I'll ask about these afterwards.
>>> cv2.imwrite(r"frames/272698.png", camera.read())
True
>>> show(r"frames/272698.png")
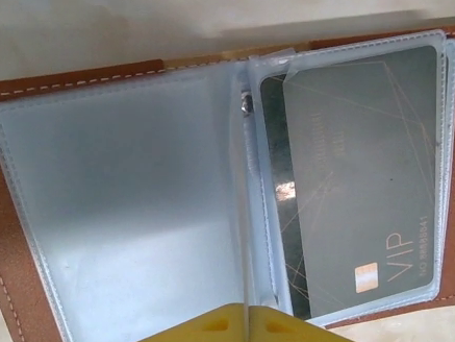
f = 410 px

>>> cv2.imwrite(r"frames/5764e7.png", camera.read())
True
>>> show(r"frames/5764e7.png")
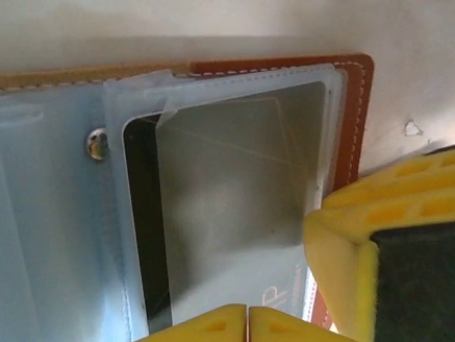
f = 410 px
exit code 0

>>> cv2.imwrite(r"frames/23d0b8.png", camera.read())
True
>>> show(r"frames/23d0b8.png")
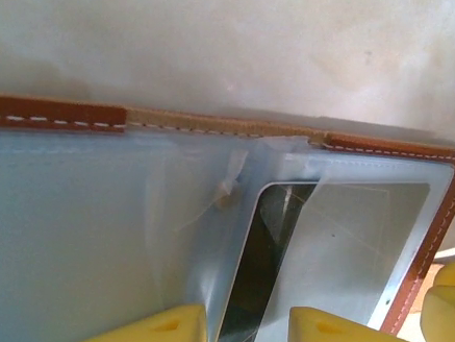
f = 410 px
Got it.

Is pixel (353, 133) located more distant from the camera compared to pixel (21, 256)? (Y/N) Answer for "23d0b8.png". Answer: Y.
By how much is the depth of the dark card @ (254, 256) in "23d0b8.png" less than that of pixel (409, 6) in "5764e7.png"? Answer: 0.031 m.
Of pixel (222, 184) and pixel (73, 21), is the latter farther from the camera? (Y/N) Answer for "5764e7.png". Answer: N.
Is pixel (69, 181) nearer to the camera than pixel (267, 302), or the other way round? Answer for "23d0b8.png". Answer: Pixel (69, 181).
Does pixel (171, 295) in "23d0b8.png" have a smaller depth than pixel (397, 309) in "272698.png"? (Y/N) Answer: Y.
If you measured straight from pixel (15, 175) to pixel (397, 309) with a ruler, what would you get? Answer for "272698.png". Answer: 0.138 m.
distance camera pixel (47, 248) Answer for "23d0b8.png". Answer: 0.071 m.
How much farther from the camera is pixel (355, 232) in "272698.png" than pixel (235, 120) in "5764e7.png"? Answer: 0.039 m.
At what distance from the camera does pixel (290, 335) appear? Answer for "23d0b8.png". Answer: 0.088 m.
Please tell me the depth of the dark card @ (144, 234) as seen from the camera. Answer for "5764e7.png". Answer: 0.091 m.
